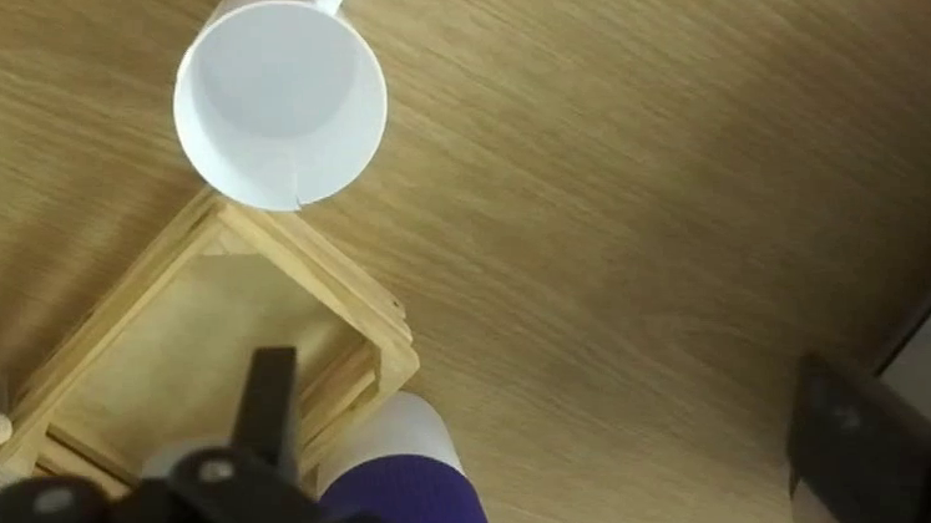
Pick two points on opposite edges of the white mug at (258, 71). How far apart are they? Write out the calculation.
Physical size ≈ 6.7 cm
Edges: (176, 81), (377, 58)
Apparent size = √((377 - 176)² + (81 - 58)²) = 202 px
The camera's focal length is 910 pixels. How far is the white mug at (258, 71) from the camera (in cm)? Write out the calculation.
Distance = focal length · physical size / apparent size = 910 · 6.7 / 202 = 30.2 cm
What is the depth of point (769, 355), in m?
0.47
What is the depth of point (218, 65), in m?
0.31
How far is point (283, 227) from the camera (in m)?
0.38
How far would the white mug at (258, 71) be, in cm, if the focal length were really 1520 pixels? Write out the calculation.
Distance = focal length · physical size / apparent size = 1520 · 6.7 / 202 = 50.4 cm
